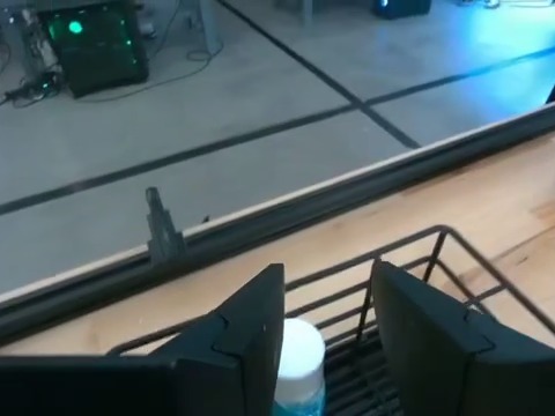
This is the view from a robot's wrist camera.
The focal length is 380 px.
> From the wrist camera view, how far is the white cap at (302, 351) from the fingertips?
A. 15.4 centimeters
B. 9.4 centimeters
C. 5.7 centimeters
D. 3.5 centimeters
D
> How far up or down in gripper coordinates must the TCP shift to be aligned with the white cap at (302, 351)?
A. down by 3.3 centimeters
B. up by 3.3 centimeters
A
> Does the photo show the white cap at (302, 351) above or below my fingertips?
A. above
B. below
B
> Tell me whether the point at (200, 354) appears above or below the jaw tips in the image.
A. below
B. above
A
